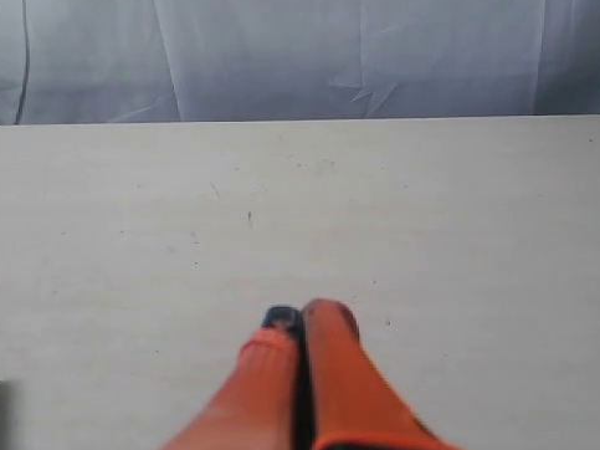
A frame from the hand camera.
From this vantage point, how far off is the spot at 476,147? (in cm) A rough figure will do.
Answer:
around 68 cm
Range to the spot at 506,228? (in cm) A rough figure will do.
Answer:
around 57 cm
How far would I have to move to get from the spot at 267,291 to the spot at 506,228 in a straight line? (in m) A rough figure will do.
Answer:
around 0.23 m
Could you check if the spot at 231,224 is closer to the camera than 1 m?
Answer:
yes
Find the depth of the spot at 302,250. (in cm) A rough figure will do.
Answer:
around 56 cm
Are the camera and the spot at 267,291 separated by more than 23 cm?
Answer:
yes
